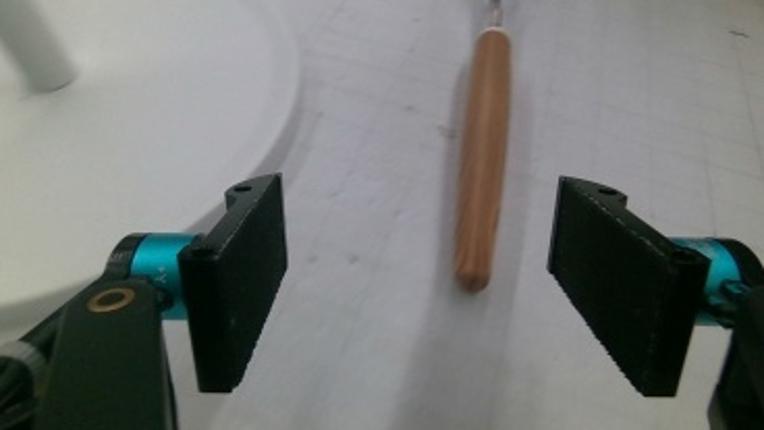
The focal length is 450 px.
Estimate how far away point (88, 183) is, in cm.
16.1
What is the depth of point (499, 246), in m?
0.168
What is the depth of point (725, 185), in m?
0.192
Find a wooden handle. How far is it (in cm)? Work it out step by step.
Pixel: (484, 146)
Edge pixels: (460, 158), (504, 162)
Size in the image = sqrt((504 - 460)^2 + (162 - 158)^2) = 44 px
True size ≈ 1.6 cm
Depth = focal length * true size / size in the image = 450 * 1.6 / 44 = 16.4 cm
